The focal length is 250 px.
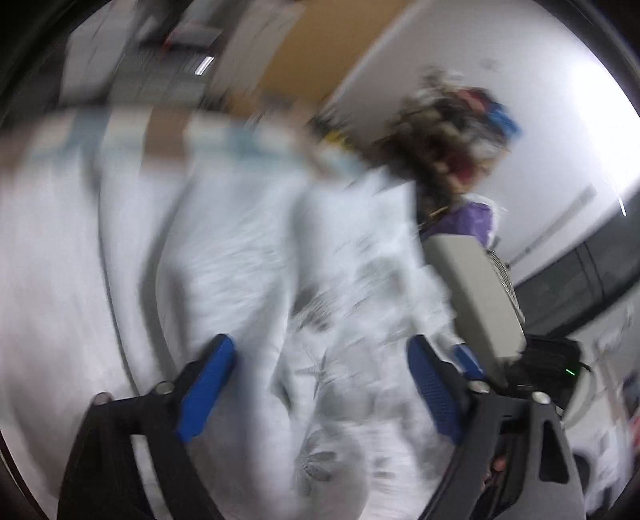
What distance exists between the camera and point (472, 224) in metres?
1.029

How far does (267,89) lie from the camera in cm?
151.3

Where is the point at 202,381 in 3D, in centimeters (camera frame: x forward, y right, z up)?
(7.6, -4.4, -4.0)

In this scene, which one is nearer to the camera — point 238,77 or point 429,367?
point 429,367

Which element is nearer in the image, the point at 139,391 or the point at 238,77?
the point at 139,391

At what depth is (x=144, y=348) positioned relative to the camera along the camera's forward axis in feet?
0.383

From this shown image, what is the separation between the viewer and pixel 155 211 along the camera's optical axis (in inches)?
6.31

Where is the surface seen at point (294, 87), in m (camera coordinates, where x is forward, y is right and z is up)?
(1.590, -0.227, 1.513)

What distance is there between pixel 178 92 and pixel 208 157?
0.889 m

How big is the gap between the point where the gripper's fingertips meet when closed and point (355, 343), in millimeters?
74

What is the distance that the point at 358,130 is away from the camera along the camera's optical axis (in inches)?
68.96

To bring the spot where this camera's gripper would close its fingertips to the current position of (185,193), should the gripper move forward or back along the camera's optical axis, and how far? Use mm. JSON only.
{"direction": "forward", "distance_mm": 49}

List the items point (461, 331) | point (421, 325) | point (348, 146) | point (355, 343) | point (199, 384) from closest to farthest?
point (199, 384) → point (355, 343) → point (421, 325) → point (461, 331) → point (348, 146)

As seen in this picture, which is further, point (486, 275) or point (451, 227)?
point (451, 227)

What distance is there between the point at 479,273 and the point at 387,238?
0.307 m

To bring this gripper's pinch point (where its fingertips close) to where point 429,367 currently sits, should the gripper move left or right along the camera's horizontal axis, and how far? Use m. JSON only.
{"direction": "right", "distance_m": 0.043}

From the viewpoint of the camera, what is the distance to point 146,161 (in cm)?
22.7

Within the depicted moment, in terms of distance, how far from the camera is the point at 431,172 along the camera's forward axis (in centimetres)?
116.3

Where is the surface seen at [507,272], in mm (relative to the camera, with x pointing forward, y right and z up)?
(1101, 1047, 4)

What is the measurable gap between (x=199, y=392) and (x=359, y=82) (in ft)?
7.623

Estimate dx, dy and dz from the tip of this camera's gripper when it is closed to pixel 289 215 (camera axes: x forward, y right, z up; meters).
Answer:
(0.073, -0.027, 0.083)

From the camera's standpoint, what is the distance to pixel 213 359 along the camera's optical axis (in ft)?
0.289

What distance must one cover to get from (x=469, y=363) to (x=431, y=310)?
0.285 ft

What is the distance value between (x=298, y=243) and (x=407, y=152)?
140.8cm

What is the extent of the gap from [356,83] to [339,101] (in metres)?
0.244

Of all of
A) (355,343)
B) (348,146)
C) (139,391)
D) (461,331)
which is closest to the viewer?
(139,391)
